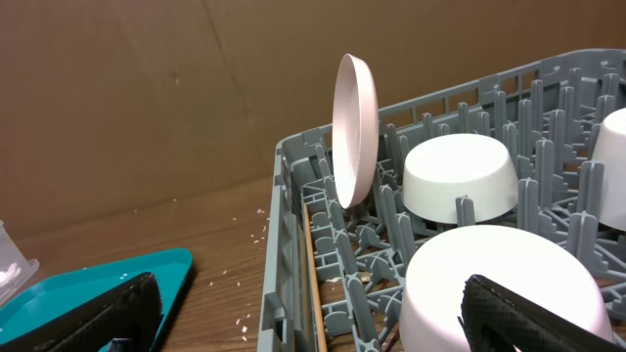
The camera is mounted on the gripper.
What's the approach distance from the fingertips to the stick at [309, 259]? 20.6 centimeters
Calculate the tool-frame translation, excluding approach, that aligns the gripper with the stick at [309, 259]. 0.2 centimeters to the left and 15.8 centimeters down
